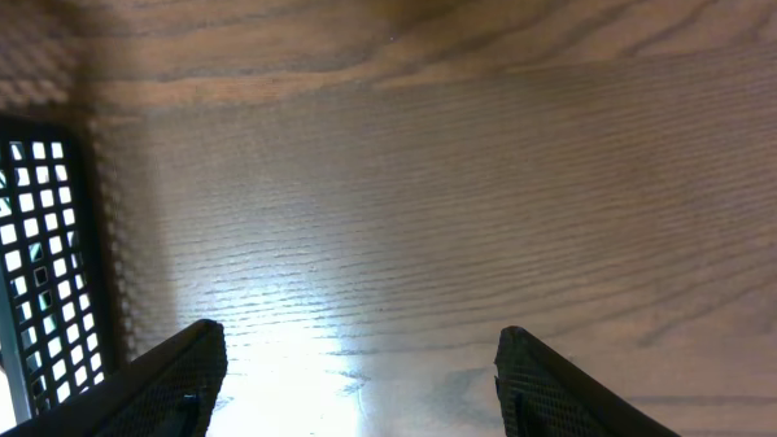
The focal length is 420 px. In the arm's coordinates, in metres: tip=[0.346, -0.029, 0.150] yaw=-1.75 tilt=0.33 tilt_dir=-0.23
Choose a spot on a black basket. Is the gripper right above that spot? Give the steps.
Black basket: pixel (20, 202)
Going straight down, the gripper lands at: (354, 233)
Offset right in the picture ≈ -0.156 m
Offset up in the picture ≈ 0.025 m
Picture right, in the arm's axes = (cos(yaw), sin(yaw)) = (cos(-1.75), sin(-1.75)) = (-0.178, -0.984)
Picture up, in the arm's axes = (-sin(yaw), cos(yaw)) = (0.984, -0.178)
Move = offset right × picture right + offset up × picture up = -0.156 × (-0.178, -0.984) + 0.025 × (0.984, -0.178) = (0.052, 0.149) m
Target = tip + move = (0.346, -0.029) + (0.052, 0.149) = (0.398, 0.120) m
Distance to move = √(0.052² + 0.149²) = 0.158 m
Lined up (within 0.02 m)? 0.158 ≥ 0.02, so no
